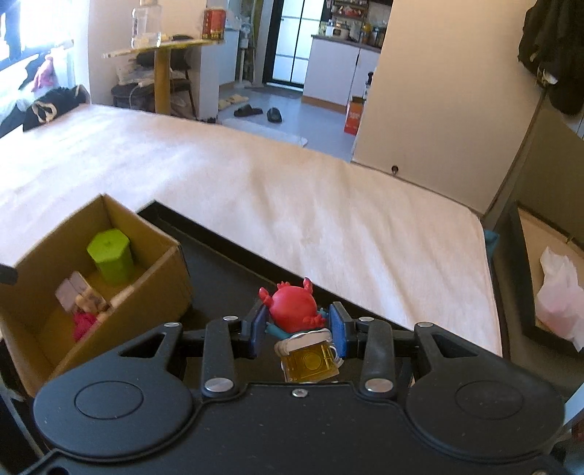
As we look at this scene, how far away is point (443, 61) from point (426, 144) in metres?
0.485

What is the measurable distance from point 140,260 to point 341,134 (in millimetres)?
2021

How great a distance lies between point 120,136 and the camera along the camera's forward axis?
0.603 m

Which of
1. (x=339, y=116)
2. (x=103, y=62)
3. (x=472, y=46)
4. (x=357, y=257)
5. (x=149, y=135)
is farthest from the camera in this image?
(x=339, y=116)

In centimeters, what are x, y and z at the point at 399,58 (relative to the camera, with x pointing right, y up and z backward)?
(50.6, 92.8, -109.3)

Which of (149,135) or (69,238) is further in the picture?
(149,135)

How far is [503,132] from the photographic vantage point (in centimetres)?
108.0

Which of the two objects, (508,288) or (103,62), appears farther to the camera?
(103,62)

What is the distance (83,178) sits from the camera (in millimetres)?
440

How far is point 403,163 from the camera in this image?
1448 mm

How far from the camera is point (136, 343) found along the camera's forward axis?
0.232ft

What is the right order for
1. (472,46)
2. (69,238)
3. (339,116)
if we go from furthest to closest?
(339,116) > (472,46) > (69,238)

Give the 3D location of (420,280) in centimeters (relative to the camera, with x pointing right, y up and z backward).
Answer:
(18.1, -5.9, -37.8)

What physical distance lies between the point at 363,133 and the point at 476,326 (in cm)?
133.7

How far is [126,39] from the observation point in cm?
112.7

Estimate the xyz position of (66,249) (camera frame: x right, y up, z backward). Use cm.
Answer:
(-27.1, -1.1, -23.0)

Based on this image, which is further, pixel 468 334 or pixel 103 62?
pixel 103 62

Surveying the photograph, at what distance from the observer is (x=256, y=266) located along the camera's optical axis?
32.6 cm

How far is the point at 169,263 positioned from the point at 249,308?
114mm

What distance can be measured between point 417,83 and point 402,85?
0.276 ft

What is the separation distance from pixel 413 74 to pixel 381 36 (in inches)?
59.16

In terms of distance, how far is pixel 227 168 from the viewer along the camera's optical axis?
52.9 centimetres

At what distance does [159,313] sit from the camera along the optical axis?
22.0 cm
